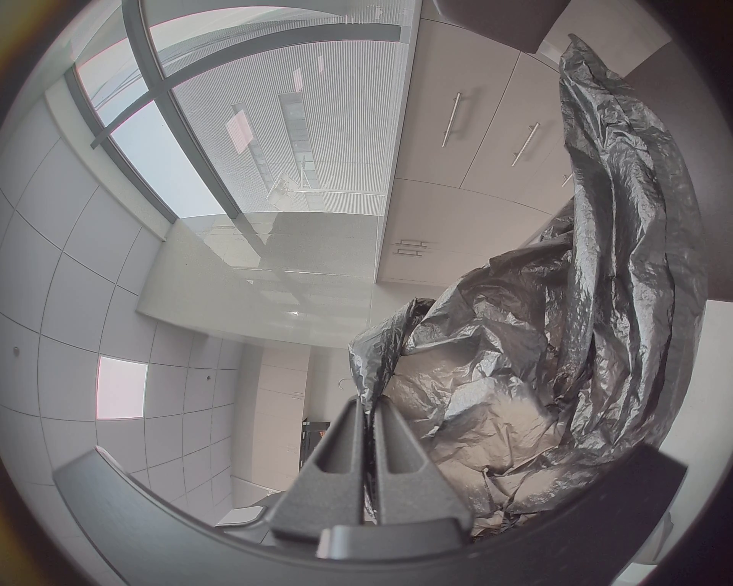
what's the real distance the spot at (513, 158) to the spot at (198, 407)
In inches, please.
128.0 inches
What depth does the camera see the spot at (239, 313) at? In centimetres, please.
116.6 centimetres
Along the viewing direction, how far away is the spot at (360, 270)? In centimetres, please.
131.8 centimetres
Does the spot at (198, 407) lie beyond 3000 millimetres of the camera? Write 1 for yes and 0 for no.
0
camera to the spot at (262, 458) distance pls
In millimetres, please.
1985 millimetres
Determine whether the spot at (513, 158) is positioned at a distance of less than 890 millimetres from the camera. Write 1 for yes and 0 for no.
1
